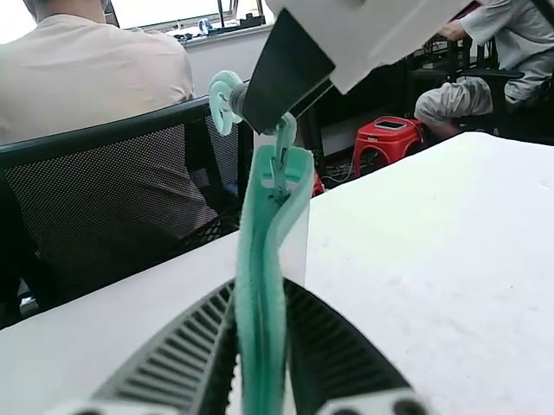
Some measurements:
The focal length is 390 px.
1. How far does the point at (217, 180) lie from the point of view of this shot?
74.5 cm.
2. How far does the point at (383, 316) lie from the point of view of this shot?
34.9 cm.
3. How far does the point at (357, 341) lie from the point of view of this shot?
9.6 cm.
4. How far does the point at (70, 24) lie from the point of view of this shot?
71.1 cm.
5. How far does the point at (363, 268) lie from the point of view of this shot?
41.0 cm.
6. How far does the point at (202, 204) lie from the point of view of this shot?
74.7 cm.
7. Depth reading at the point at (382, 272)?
39.6 cm.
